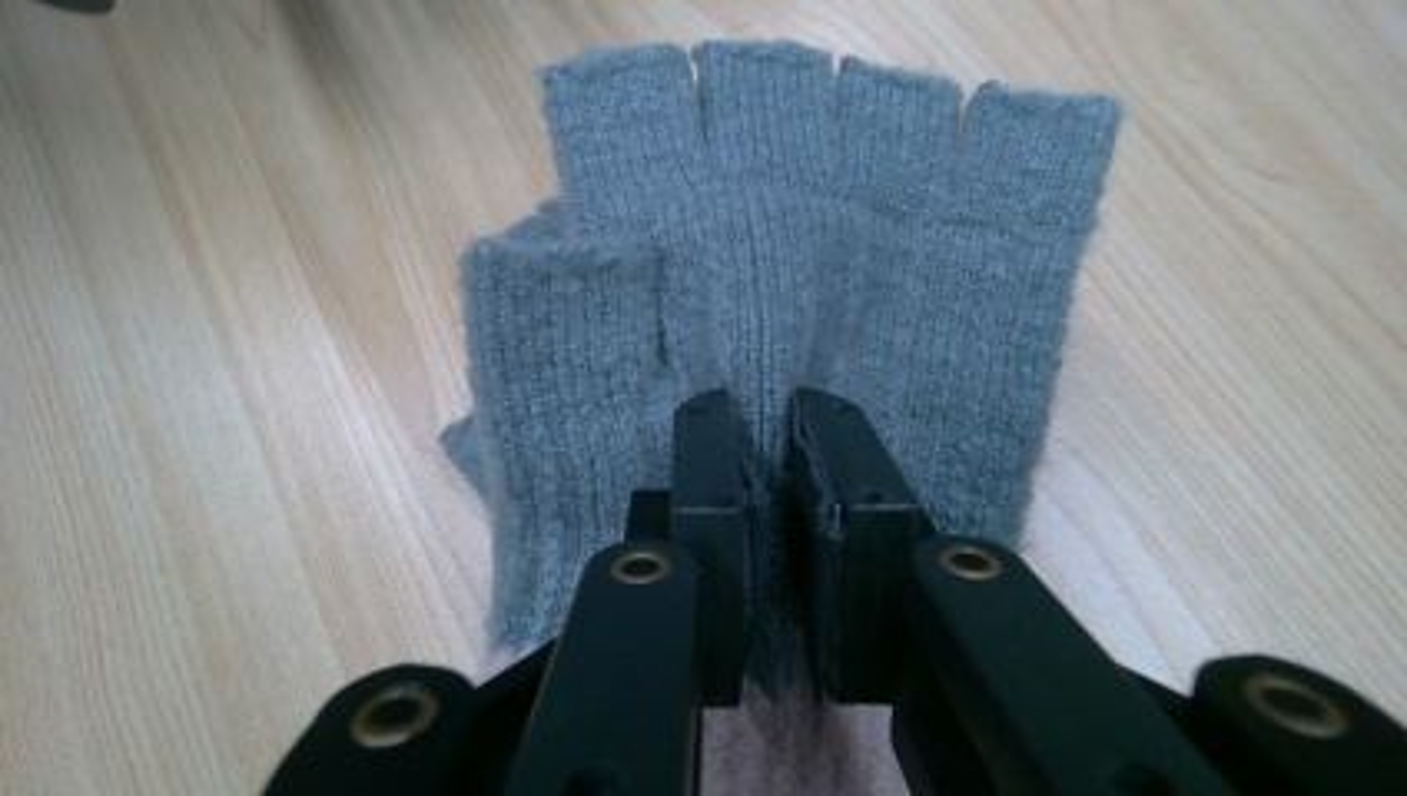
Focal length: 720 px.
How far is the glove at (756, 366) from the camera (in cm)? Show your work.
Actual size: about 9.9 cm
Endpoints: (467, 316), (1046, 416)
Apparent size = sqrt((1046 - 467)^2 + (416 - 316)^2) = 588 px
Distance = focal length * actual size / apparent size = 720 * 9.9 / 588 = 12.1 cm
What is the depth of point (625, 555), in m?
0.071
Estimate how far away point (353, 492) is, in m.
0.177
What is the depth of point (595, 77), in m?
0.135
